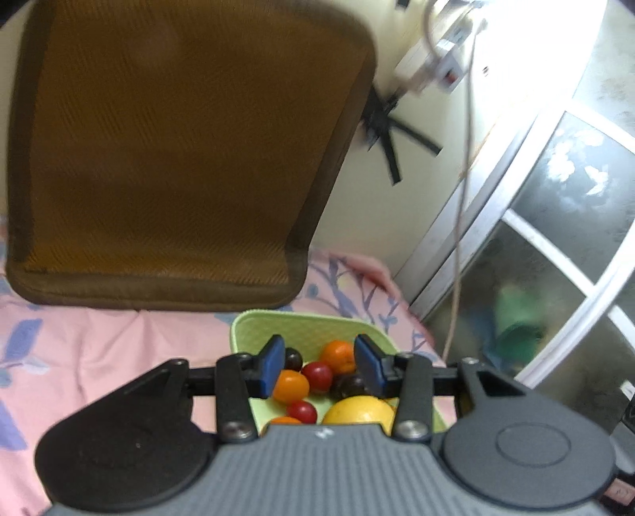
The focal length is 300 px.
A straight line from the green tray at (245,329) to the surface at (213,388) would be 15.4 cm long.
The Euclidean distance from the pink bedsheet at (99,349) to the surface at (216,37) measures 28.7 cm.
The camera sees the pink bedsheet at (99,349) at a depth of 18.2 cm.
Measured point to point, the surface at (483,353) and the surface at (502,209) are 29.1 cm apart.
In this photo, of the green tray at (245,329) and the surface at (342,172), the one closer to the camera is the green tray at (245,329).
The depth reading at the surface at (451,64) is 25.0 cm.
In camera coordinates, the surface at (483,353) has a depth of 52.1 cm.
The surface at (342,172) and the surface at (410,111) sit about 13.9 cm from each other.
